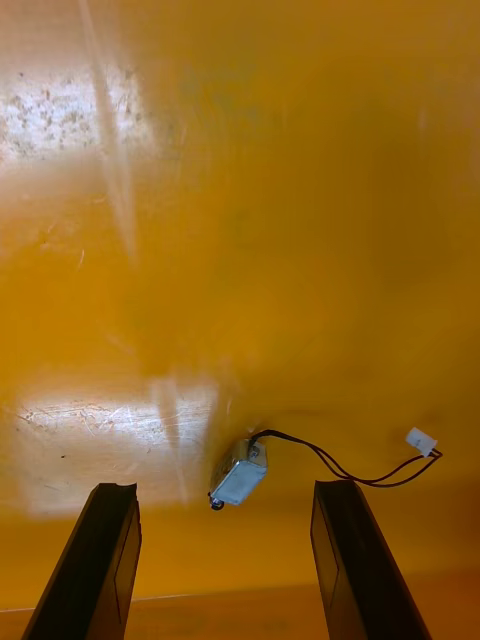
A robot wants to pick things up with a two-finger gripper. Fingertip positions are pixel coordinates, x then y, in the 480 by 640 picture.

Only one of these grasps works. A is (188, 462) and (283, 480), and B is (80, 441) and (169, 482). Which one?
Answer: A

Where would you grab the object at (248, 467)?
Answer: [[188, 457], [273, 491]]

